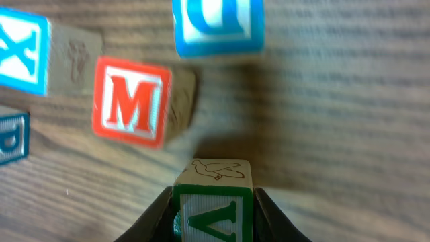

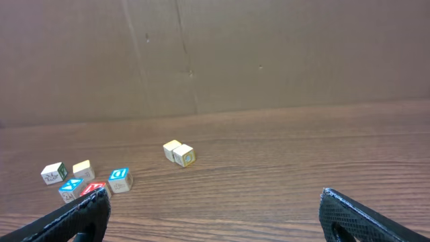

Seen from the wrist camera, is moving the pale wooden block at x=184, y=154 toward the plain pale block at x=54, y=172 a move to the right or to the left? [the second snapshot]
left
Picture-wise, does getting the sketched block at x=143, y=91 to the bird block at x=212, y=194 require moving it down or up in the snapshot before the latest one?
down
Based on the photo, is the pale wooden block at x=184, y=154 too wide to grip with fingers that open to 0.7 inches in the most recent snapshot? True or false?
true
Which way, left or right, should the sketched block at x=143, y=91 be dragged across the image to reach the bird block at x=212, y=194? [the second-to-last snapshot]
right
